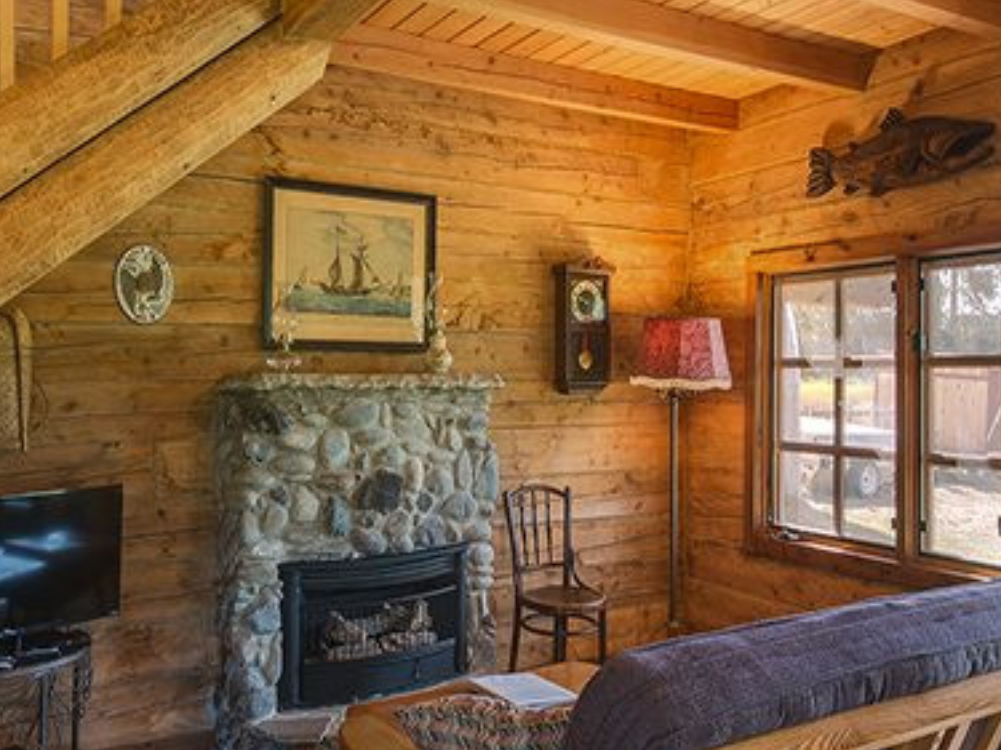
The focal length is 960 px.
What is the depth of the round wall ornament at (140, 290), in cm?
358.6
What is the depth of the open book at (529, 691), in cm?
238.3
